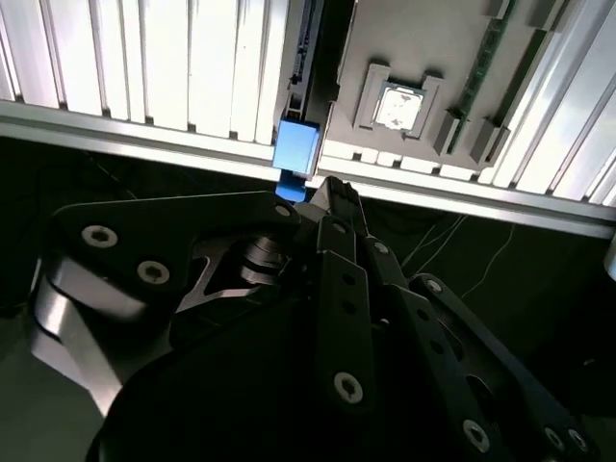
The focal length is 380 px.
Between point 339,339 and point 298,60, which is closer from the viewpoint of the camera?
point 339,339

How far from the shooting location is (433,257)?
1484 millimetres

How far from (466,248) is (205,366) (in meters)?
1.533

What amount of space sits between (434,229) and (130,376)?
143.9 cm

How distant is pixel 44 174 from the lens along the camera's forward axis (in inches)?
51.54

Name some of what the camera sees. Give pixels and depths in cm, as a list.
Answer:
- table [145,67]: 33.0 cm
- disk [295,146]: 19.8 cm

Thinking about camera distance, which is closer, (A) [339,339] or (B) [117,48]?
(A) [339,339]

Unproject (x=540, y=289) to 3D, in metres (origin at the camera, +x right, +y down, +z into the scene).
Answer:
(0.973, 0.250, 1.571)

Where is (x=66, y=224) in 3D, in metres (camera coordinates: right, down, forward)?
(-0.046, -0.001, 0.073)

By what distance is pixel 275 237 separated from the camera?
0.364 feet

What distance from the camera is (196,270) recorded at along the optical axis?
98 millimetres

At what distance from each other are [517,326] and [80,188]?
1872 millimetres

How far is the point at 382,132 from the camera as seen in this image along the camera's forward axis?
34.4cm

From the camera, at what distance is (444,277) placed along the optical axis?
5.051 ft

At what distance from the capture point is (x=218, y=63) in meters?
0.326

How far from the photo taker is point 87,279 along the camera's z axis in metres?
0.069

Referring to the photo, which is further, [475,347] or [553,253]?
[553,253]

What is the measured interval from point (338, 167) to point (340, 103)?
0.219 ft
